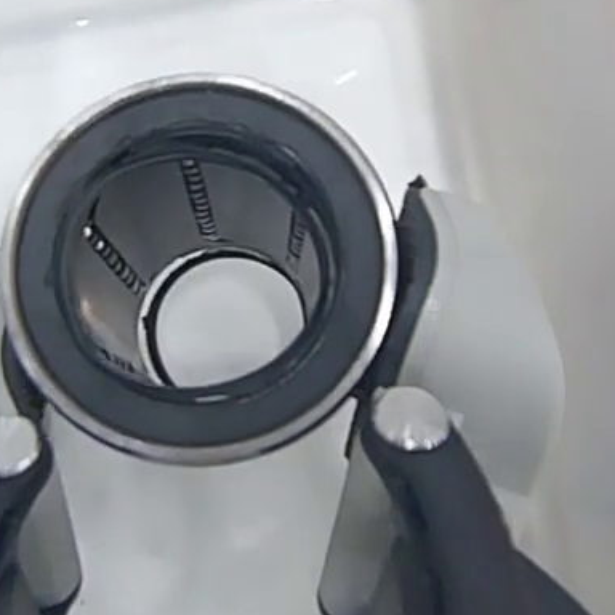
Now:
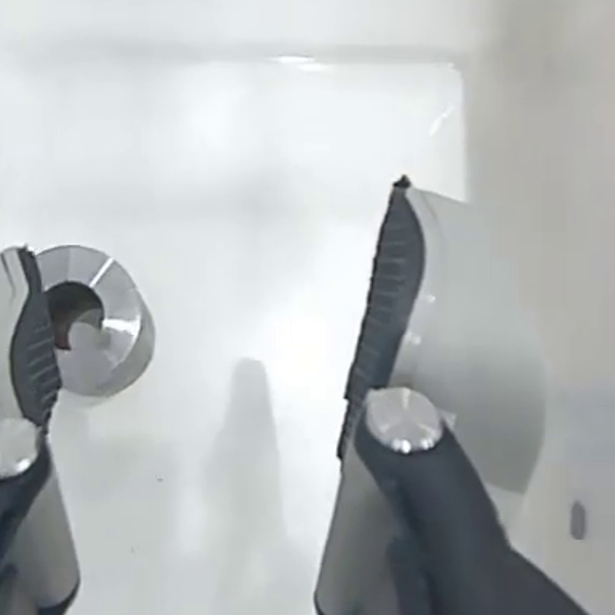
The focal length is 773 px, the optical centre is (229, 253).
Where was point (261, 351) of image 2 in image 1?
hidden
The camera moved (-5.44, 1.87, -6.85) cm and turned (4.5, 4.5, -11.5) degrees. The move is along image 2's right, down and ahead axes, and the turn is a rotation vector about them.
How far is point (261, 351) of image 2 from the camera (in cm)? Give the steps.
Same point in image 1: hidden, so can't triangulate
Depth ≈ 25.0 cm
